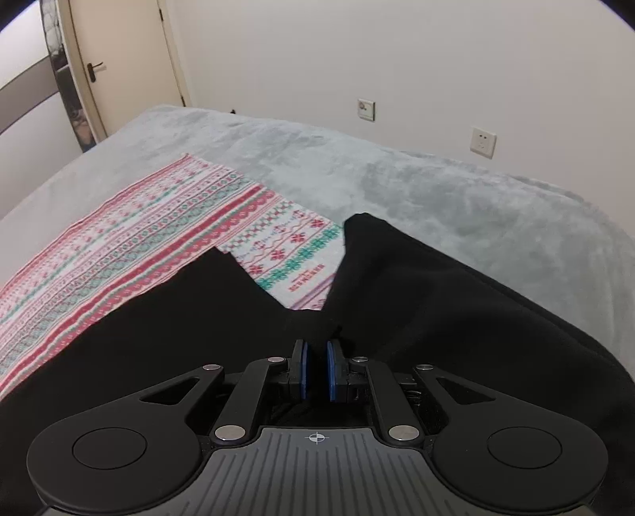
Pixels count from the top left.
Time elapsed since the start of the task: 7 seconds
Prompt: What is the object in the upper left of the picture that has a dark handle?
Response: It is a pale-coloured door.

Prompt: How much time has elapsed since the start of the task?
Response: 7 seconds

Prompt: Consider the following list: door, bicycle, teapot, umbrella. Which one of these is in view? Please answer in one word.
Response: Door

Prompt: Say the depth of the patterned blanket at pixel (131, 254).
Response: 30.9cm

Prompt: distance between the surface at (332, 251) and the patterned blanket at pixel (131, 254)?
Response: 25.0cm

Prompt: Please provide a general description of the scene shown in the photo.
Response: The photo shows an indoor room with a bed covered in a soft, light grey fabric. A patterned textile and a piece of black fabric lie on the bed, with a dark gripper in the foreground. A plain pale wall and a door are visible in the background.

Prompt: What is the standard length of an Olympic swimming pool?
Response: 50 metres

